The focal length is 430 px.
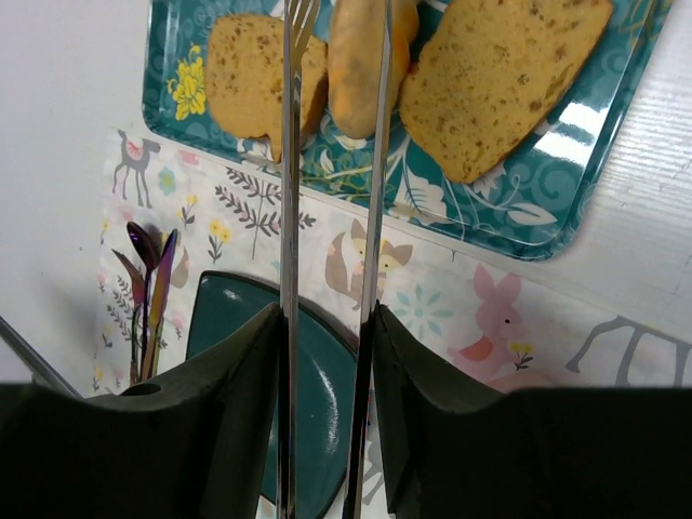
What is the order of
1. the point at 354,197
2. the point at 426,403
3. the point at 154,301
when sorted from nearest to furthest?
the point at 426,403, the point at 354,197, the point at 154,301

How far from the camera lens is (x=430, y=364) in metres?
0.092

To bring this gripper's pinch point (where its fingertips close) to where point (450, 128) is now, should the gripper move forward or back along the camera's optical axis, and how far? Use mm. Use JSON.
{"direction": "forward", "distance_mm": 82}

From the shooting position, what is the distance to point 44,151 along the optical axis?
52.8 cm

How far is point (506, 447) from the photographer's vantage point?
0.119 feet

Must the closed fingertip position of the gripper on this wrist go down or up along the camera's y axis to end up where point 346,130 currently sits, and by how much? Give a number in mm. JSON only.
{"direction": "up", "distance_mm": 95}

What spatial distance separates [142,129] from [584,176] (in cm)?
39.2

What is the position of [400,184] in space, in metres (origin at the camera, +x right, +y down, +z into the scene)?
(0.036, -0.053, 0.278)

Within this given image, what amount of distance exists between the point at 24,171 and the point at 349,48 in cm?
55.0

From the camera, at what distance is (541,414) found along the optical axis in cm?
3.3

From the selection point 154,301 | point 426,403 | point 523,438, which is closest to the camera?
point 523,438

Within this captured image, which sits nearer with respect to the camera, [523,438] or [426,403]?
[523,438]

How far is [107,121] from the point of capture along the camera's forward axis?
44.6 centimetres

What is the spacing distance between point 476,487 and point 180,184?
40.5cm

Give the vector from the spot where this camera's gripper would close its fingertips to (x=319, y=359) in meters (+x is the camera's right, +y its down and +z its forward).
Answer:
(-0.013, 0.052, 0.162)

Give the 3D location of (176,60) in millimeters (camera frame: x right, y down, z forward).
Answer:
(-150, -183, 372)

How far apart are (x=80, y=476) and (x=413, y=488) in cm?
4.9

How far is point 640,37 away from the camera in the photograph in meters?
0.200

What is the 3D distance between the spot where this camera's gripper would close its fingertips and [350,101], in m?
0.137

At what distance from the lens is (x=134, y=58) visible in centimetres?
40.8

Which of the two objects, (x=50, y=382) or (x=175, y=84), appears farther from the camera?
(x=50, y=382)

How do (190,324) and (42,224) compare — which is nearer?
(190,324)

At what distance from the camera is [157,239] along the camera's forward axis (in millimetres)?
428

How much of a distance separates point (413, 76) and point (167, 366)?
0.381m

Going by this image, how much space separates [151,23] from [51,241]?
339 millimetres

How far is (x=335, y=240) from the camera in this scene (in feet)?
1.031

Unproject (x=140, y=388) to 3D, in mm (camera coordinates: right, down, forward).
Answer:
(-37, 22, 75)
